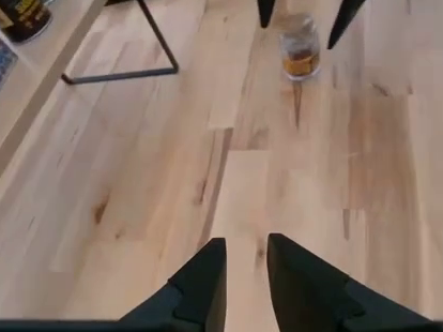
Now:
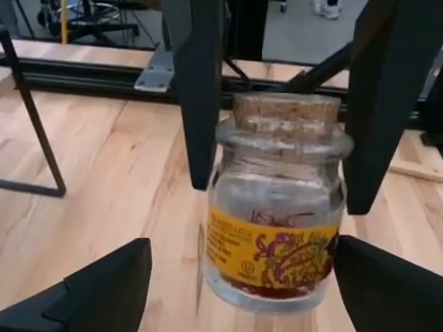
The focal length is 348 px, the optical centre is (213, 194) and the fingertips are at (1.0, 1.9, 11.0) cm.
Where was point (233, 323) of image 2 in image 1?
[329, 126]
